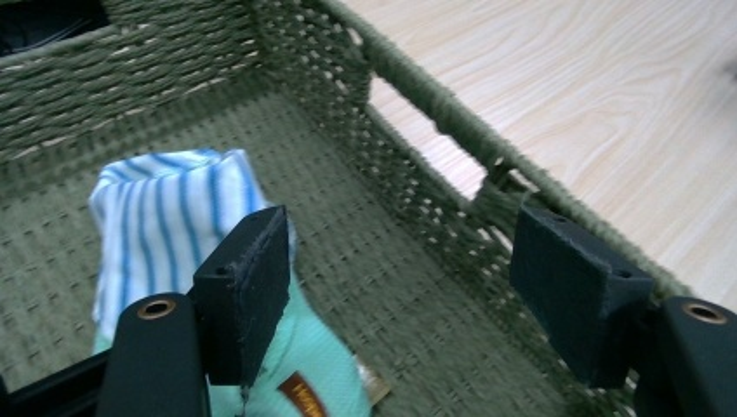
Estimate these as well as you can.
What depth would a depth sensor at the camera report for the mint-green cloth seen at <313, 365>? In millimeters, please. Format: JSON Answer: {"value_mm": 173}
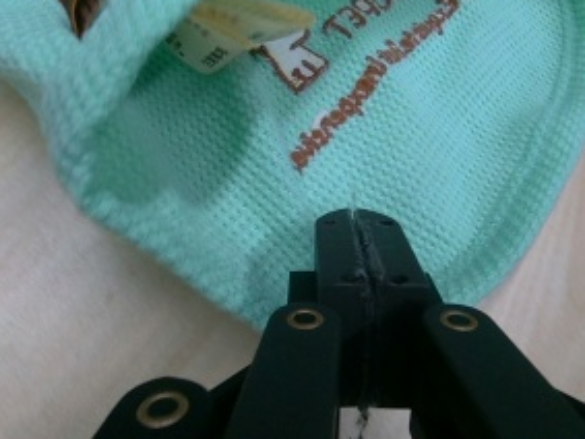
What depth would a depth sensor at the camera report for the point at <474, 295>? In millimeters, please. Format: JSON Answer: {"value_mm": 96}
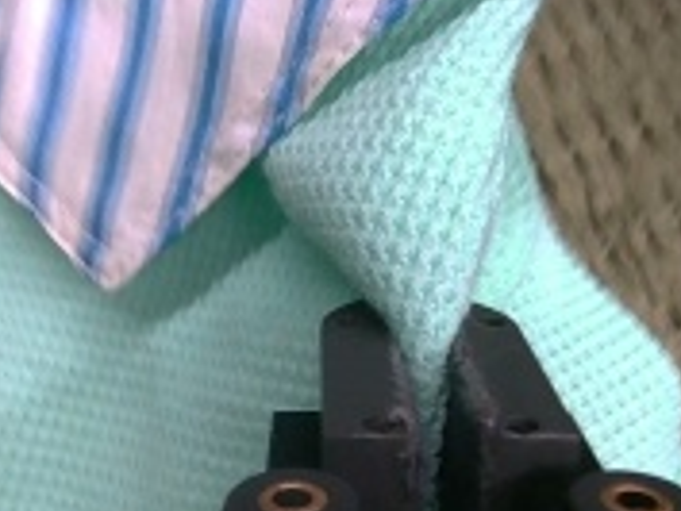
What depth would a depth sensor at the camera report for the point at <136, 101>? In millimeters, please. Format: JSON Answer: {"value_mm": 132}
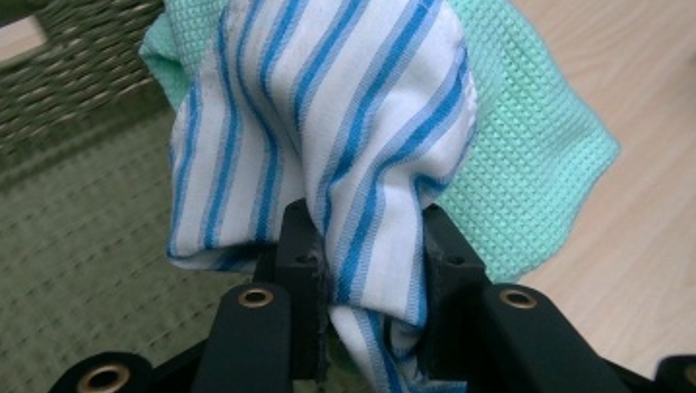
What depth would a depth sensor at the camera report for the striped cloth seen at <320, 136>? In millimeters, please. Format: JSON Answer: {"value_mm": 84}
